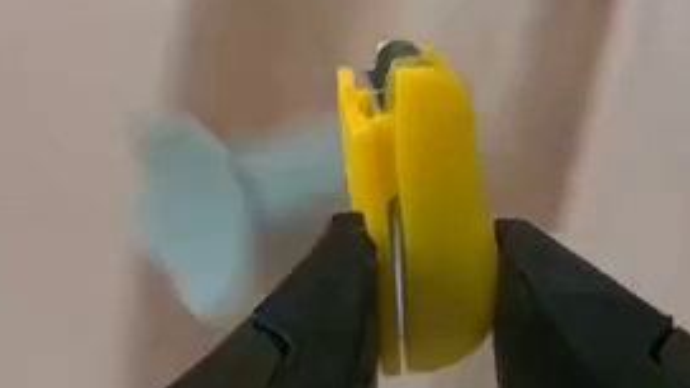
Out of the spot at (x=72, y=181) and the spot at (x=221, y=249), which one is the farther away? Answer in a sentence.
The spot at (x=72, y=181) is deeper.

What's the depth of the spot at (x=668, y=62) in this frame? Tell me briefly.
Maybe 0.171 meters.

For the log: distance between the spot at (x=668, y=62) and the spot at (x=546, y=168)? Answer in a sentence.
They're about 0.034 meters apart.

camera to the spot at (x=181, y=1) distance pls
Tell me briefly.
0.170 meters from the camera.

Distance between the spot at (x=72, y=181) and the spot at (x=511, y=115) please
Answer in a sentence.
That's roughly 0.094 meters.

Judge whether the spot at (x=546, y=168) lies more than 0.26 meters away from the camera. Reply YES or NO.
NO

How far does the camera sit from the spot at (x=511, y=115)? Answer in a sentence.
It's about 0.173 meters away.

